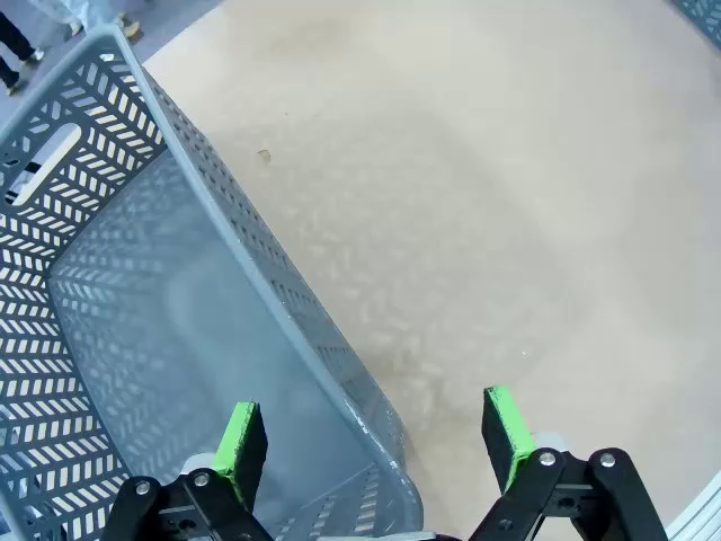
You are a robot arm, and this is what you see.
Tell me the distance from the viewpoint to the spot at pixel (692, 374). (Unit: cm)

Roughly 21.0 cm.

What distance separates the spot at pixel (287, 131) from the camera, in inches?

Approximately 11.2 in.

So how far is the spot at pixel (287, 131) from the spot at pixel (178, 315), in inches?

Approximately 6.1 in.

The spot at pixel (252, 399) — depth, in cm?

I'd say 25.2 cm.

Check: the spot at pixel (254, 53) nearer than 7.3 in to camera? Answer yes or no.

no

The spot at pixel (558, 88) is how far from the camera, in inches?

Around 10.2 in.

